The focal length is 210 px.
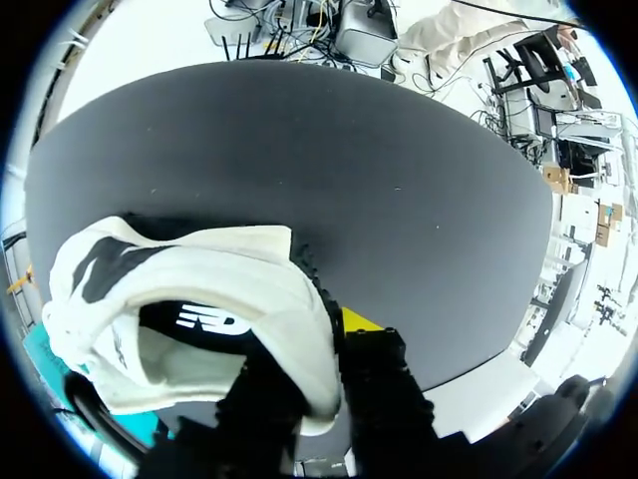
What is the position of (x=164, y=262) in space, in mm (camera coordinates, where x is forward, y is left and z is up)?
(81, 80, -15)

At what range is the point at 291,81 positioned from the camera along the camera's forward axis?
0.133 metres

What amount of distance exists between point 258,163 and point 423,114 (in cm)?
15.2

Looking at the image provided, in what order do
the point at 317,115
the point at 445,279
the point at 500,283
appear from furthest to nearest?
the point at 500,283
the point at 445,279
the point at 317,115

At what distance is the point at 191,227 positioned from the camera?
14.1cm

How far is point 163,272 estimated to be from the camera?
0.255ft

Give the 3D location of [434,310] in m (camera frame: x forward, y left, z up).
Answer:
(0.205, -0.122, -0.089)

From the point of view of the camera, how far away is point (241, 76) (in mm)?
124

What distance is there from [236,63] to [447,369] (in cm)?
47.7

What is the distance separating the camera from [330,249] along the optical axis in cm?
16.6

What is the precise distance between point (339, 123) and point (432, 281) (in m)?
0.175

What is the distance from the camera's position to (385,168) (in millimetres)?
161

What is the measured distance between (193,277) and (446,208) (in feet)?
0.678

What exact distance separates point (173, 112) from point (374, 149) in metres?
0.172

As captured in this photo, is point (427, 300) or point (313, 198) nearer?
point (313, 198)

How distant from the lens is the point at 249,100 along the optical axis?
13.0cm

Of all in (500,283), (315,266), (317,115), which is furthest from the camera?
(500,283)

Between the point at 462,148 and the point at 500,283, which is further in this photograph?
the point at 500,283

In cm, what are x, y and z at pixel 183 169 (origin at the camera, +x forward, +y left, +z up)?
(13.1, 11.1, 4.9)

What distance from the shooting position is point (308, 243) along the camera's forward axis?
0.530 feet

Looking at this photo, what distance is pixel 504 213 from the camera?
0.665 ft

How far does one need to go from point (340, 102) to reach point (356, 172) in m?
0.059

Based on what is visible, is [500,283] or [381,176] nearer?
[381,176]
